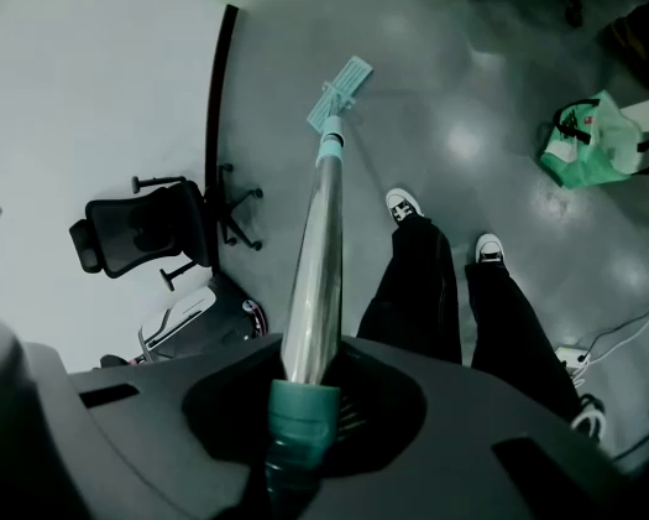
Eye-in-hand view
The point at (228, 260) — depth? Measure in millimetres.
1712 mm
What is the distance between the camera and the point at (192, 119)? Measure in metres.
0.895 m
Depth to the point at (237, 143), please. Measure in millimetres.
1034 mm
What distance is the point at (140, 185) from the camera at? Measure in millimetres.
663 mm
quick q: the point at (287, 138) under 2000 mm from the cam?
Yes
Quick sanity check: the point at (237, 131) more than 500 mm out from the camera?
Yes
